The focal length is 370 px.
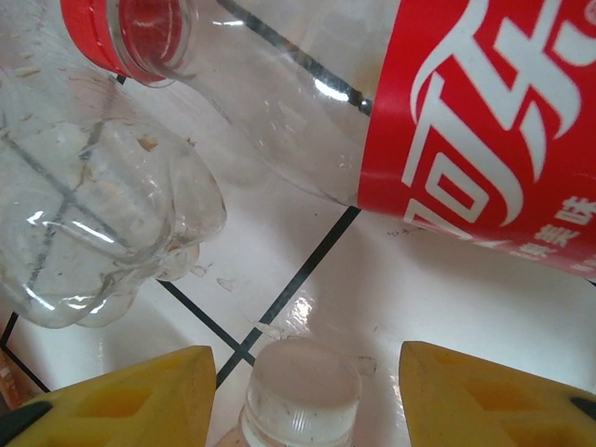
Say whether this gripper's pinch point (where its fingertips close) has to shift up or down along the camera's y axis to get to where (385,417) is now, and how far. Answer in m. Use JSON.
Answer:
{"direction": "down", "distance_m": 0.034}

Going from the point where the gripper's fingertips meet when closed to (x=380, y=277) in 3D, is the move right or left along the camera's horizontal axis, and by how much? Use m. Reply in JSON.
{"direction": "right", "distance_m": 0.025}

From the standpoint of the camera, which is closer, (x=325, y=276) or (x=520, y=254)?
(x=520, y=254)

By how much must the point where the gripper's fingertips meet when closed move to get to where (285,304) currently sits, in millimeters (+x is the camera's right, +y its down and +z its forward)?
(-7, -6, 42)

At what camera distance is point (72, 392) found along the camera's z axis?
6.7 cm

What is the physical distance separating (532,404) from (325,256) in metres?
0.073

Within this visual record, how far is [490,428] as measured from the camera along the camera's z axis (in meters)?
0.054

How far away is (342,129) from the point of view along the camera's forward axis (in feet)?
0.214

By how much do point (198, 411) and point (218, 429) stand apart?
0.292 feet

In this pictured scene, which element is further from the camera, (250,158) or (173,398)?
(250,158)

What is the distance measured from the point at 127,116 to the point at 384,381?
11.5 centimetres

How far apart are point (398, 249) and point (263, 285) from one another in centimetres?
5.0

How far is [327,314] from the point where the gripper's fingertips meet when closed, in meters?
0.038

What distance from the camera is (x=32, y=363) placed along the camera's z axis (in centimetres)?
18.7

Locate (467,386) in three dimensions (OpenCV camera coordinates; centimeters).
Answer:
(3.1, 2.9, 6.7)

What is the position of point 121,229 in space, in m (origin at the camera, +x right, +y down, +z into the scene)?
(-0.039, 0.000, 0.081)

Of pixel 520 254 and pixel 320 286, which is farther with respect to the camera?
pixel 320 286

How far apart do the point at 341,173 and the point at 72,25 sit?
3.04 inches

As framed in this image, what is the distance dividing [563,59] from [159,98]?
125 mm

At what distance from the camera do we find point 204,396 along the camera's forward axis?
8.5 cm

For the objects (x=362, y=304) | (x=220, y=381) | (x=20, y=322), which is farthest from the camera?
(x=20, y=322)

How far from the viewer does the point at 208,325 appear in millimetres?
147

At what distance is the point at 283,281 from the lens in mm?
133

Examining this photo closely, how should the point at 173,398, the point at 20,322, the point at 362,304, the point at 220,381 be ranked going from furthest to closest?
the point at 20,322, the point at 220,381, the point at 362,304, the point at 173,398

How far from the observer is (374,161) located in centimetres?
6.1

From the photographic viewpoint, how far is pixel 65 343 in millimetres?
176

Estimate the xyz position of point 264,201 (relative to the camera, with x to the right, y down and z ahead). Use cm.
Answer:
(-1.1, -0.9, 12.9)
